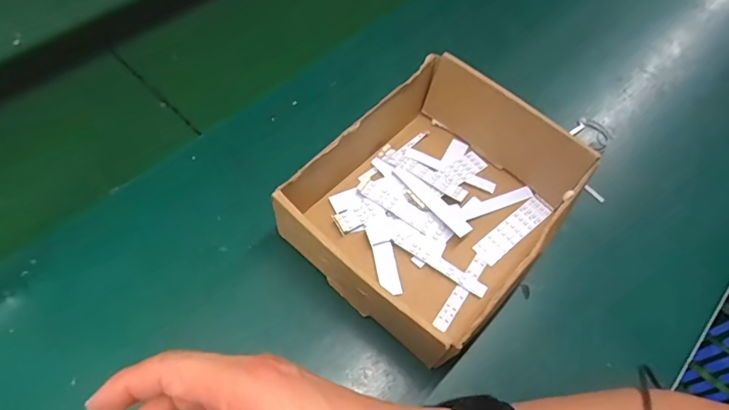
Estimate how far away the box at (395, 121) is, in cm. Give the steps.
Endpoints: (513, 94), (348, 302)
Real span ≈ 22.2 cm
Apparent span = √((513 - 348)² + (302 - 94)²) = 265 px
Focal length ≈ 480 px
Distance = focal length × real span / apparent span = 480 × 22.2 / 265 = 40.2 cm
